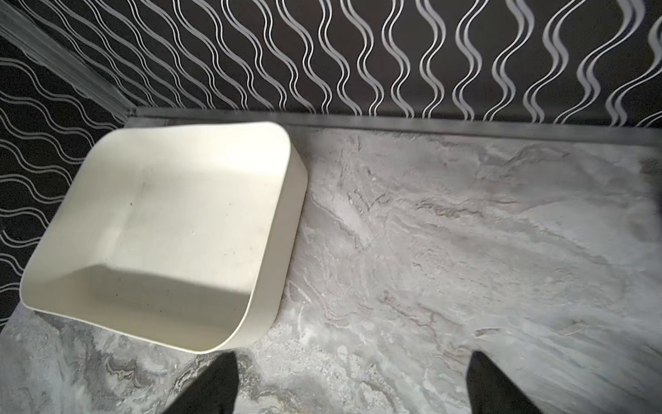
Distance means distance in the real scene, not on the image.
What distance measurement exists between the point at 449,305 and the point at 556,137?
229mm

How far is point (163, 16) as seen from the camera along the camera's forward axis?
426mm

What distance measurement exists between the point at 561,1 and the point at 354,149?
10.25 inches

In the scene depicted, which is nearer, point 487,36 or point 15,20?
point 487,36

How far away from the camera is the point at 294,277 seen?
0.37m

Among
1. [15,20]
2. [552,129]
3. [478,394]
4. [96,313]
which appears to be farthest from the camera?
[15,20]

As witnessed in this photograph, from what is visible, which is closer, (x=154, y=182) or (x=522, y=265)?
(x=522, y=265)

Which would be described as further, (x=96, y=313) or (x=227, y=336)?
(x=96, y=313)

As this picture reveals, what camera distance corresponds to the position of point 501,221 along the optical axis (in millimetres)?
312

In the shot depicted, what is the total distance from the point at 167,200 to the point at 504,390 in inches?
20.96

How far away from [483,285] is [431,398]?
0.11m

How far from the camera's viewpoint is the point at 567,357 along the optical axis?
0.822 ft

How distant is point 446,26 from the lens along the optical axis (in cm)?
29.9

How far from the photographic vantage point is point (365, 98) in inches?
16.94

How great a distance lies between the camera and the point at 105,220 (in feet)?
1.68

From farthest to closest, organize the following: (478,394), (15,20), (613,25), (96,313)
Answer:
1. (15,20)
2. (96,313)
3. (613,25)
4. (478,394)

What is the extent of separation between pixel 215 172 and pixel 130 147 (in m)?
0.15

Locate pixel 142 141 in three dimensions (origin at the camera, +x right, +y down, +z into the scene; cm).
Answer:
(-30.1, -9.9, 49.3)

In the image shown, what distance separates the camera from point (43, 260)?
44.2 centimetres

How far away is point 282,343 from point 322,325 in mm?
51

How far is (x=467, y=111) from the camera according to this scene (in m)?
0.39

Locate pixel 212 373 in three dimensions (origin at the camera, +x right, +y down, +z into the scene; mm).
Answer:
(-33, 43, 85)

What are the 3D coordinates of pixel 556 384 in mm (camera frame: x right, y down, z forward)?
(199, 146, 247)
